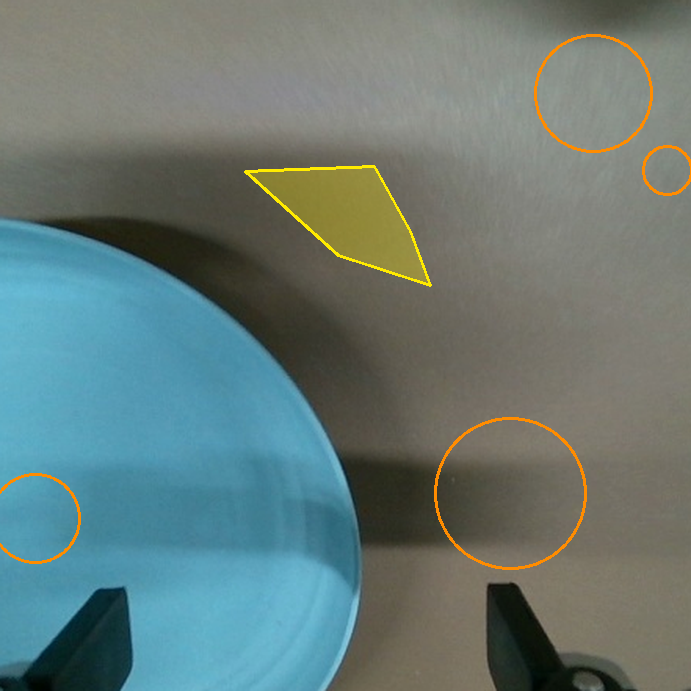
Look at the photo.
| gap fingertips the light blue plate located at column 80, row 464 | 3 in |
